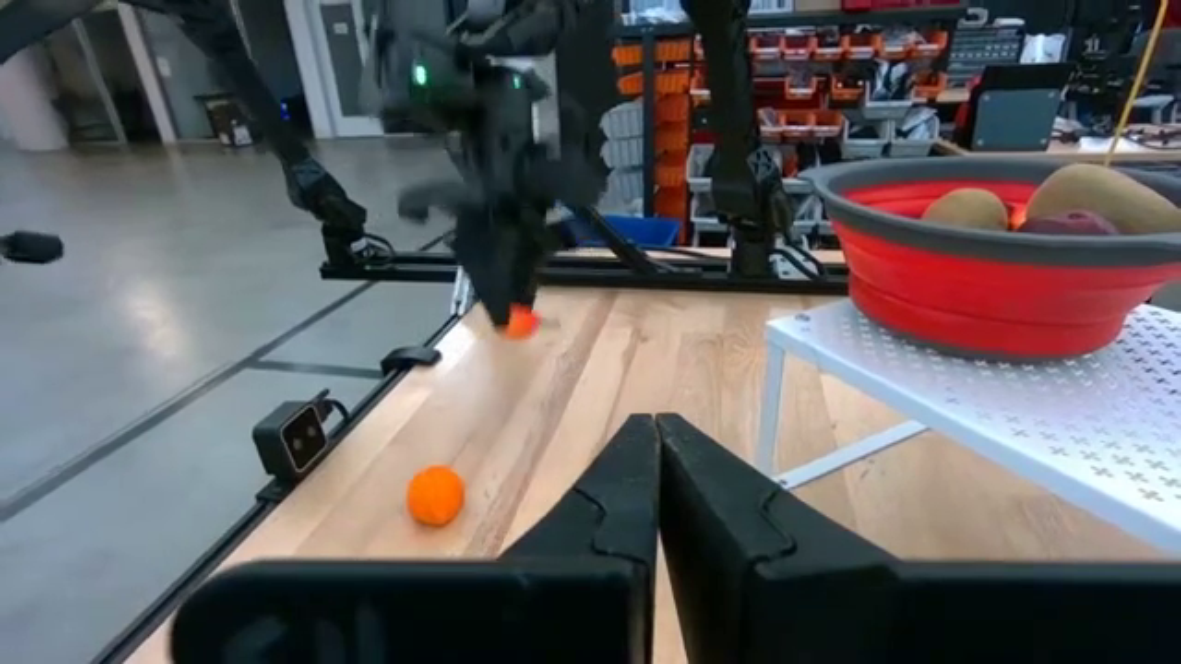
Left/right direction to push the small round orange toy fruit at (436, 486) to the blue bin at (650, 231): right.
The depth of the small round orange toy fruit at (436, 486) relative to the blue bin at (650, 231), from the camera's perspective: closer.
Toward the small round orange toy fruit at (436, 486), the blue bin at (650, 231) must move in the image in this vertical direction: down.
